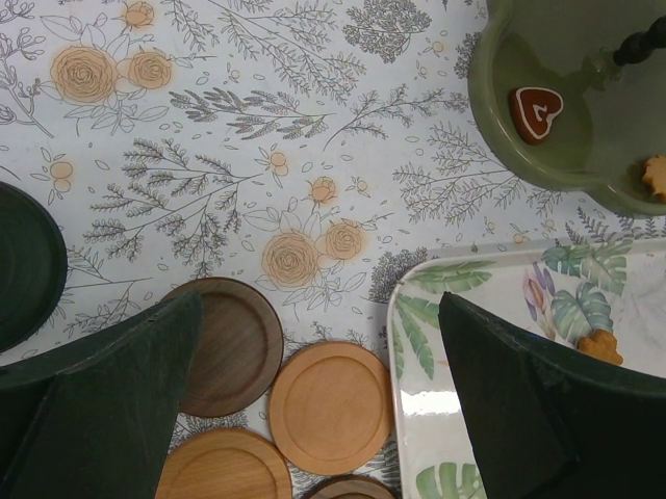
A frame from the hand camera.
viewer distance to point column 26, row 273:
23.5cm
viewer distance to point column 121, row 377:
9.2cm
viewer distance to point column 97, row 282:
25.6cm
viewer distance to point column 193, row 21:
28.4cm
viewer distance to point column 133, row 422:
9.8cm
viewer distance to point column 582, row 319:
32.7cm
